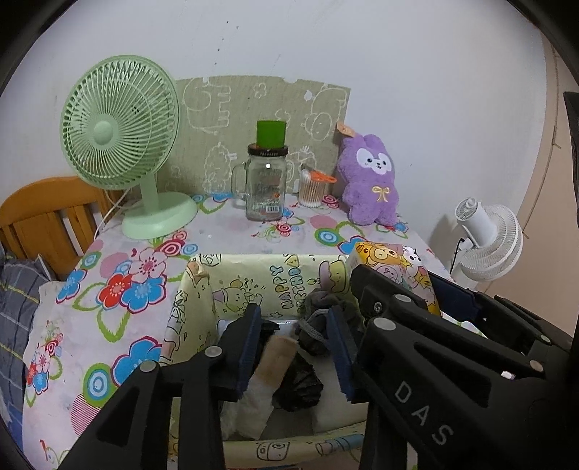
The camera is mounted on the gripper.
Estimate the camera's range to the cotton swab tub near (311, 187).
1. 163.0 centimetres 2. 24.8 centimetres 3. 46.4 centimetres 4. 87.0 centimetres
3. 46.4 centimetres

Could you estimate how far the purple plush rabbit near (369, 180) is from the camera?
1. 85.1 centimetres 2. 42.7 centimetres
2. 42.7 centimetres

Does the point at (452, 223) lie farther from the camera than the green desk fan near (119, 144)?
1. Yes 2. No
1. Yes

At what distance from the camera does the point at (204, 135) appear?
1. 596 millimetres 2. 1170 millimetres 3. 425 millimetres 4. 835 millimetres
3. 425 millimetres

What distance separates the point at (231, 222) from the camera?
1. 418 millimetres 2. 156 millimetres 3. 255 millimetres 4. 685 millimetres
1. 418 millimetres

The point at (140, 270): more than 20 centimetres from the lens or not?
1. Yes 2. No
1. Yes

